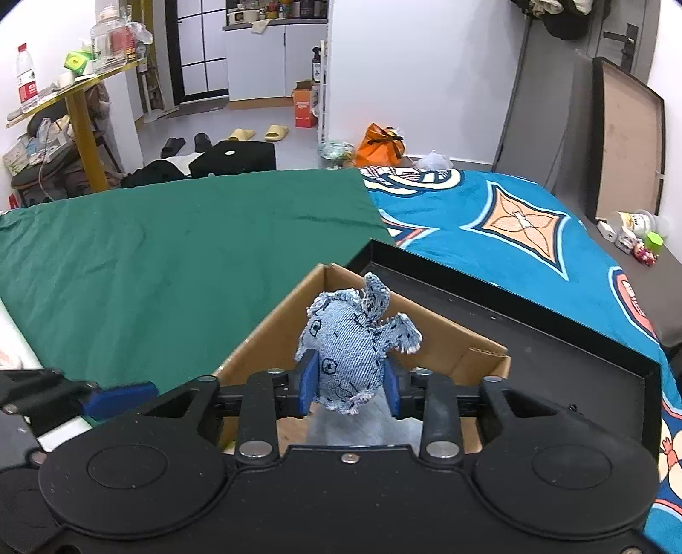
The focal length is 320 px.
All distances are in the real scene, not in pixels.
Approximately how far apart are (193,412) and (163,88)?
3.441 meters

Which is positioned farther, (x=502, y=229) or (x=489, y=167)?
(x=489, y=167)

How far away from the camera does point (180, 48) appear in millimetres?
2087

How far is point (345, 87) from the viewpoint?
1.228 m

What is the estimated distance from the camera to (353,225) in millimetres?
452

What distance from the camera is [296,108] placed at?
1824 millimetres

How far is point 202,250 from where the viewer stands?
407 mm

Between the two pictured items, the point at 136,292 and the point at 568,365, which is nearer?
the point at 568,365

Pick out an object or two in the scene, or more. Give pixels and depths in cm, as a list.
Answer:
- blue denim stuffed toy (356,340): 13.1 cm
- blue patterned cloth (511,230): 45.9 cm
- black tray (554,340): 30.6 cm
- open cardboard box (272,327): 20.1 cm

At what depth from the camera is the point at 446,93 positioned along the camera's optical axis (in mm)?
1261

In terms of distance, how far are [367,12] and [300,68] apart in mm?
1303

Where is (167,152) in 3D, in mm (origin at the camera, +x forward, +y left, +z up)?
(1565, 1095, 773)

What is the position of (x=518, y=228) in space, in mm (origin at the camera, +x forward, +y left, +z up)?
(463, -275, 86)

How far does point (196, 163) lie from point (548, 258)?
1.181 metres

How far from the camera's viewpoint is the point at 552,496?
0.037m

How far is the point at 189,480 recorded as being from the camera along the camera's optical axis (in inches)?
1.70

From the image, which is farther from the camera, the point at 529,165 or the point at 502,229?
the point at 529,165

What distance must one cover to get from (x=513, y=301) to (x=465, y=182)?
1.043ft
